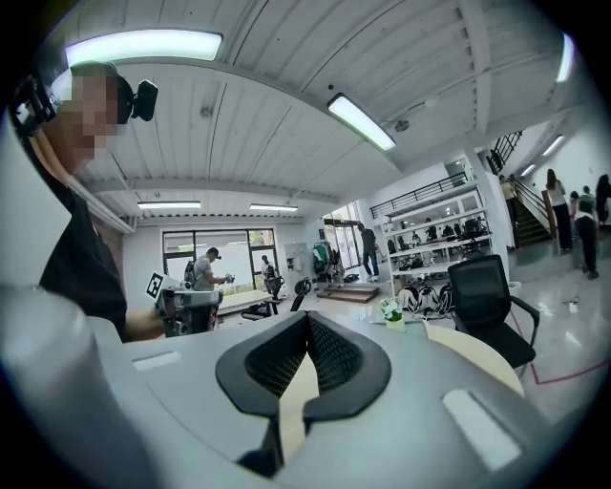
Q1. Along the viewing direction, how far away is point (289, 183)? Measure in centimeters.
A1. That's 302.2 centimeters.

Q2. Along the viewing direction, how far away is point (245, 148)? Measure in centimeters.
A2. That's 175.2 centimeters.

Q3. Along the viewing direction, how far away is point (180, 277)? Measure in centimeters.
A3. That's 333.1 centimeters.

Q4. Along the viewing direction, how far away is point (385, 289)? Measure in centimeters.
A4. That's 325.8 centimeters.

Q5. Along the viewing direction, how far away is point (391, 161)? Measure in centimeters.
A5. That's 231.1 centimeters.

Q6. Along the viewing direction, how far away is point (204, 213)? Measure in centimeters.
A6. That's 353.6 centimeters.

